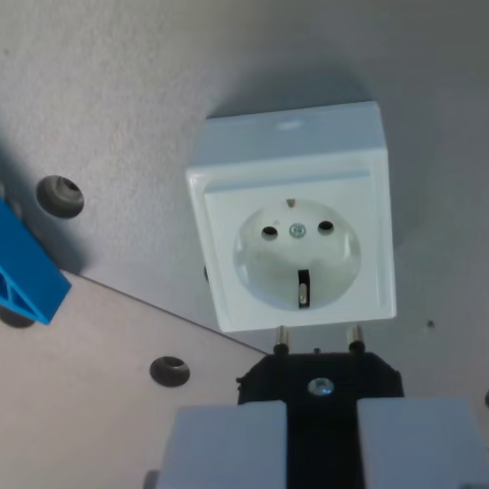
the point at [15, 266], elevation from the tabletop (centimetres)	2.6
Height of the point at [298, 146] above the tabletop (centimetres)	3.6
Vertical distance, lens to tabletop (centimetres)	21.6
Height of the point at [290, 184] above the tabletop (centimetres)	4.9
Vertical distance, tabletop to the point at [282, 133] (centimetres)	2.4
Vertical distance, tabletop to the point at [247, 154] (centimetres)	3.9
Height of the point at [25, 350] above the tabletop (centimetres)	0.0
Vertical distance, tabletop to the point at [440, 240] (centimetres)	0.0
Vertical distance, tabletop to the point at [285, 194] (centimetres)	5.0
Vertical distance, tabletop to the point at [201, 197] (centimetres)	4.7
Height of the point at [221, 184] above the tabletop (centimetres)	4.7
